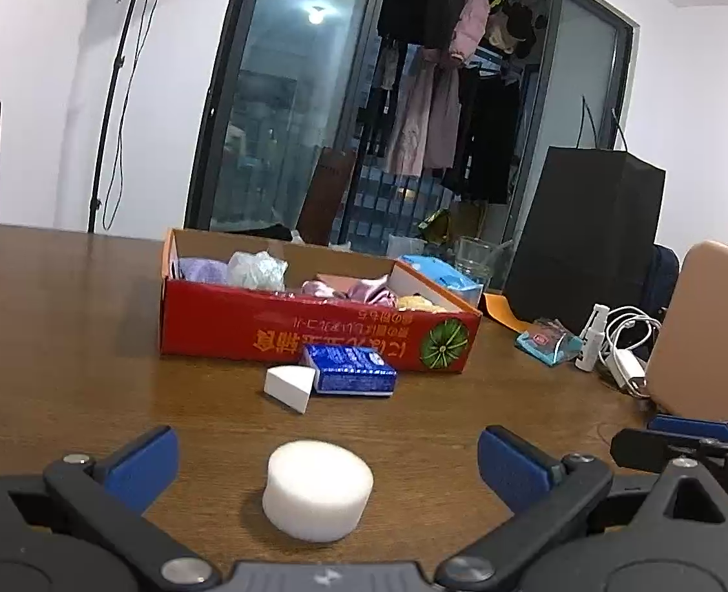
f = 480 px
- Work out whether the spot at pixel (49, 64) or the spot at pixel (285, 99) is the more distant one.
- The spot at pixel (285, 99)
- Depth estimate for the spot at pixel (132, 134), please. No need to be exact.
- 6 feet
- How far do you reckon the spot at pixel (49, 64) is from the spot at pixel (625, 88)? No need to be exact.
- 10 feet
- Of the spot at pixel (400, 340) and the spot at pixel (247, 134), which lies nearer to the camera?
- The spot at pixel (400, 340)
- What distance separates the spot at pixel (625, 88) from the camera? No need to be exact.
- 8 feet
